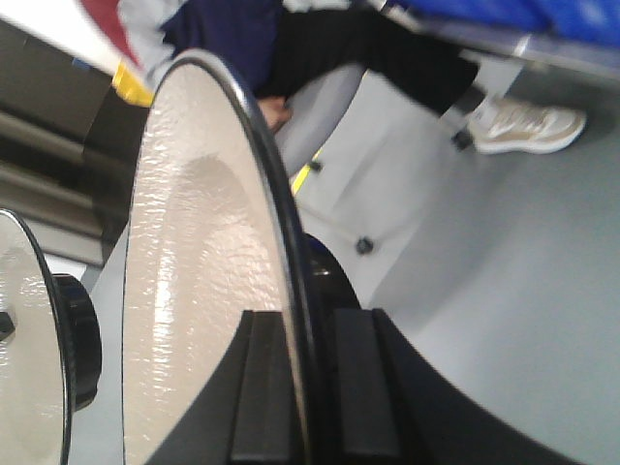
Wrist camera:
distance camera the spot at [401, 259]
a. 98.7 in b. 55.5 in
b
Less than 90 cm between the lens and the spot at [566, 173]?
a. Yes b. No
b
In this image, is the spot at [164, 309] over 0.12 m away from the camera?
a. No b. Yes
b
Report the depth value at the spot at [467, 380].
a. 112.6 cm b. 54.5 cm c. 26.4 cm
a
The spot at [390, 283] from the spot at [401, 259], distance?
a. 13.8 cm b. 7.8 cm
b
